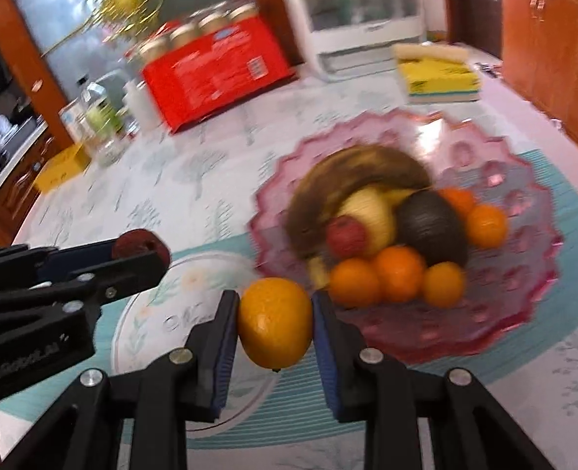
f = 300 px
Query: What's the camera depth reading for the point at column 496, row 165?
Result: I'd estimate 25.1 centimetres.
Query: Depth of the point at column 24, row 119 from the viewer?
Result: About 132.0 centimetres.
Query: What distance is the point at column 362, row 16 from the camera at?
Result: Roughly 44.3 centimetres from the viewpoint.
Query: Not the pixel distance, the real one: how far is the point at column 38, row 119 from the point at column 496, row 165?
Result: It's about 229.4 centimetres.
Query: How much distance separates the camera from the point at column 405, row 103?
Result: Depth: 44.1 centimetres.
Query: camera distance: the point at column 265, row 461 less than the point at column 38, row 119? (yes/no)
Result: Yes
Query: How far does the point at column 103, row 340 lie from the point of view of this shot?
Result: Roughly 29.2 centimetres from the viewpoint.
